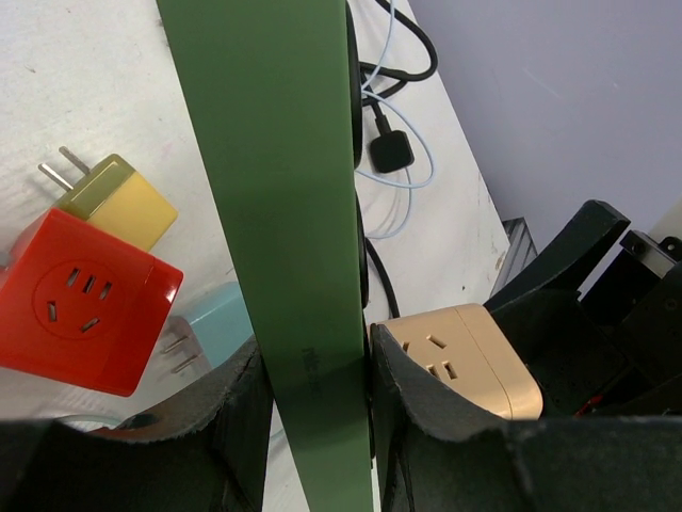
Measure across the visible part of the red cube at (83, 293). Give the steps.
True size ≈ 5.8 cm
Edges: (48, 376), (109, 234)
Apparent size = √((109 - 48)² + (376 - 234)²) = 155 px
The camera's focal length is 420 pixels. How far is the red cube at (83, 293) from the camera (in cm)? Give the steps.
Distance from the camera = focal length × true size / apparent size = 420 × 5.8 / 155 = 15.7 cm
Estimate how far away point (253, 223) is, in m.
0.088
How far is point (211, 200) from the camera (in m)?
0.272
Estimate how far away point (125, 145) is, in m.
0.236
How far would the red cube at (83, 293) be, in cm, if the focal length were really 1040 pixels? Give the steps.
Distance from the camera = focal length × true size / apparent size = 1040 × 5.8 / 155 = 38.9 cm
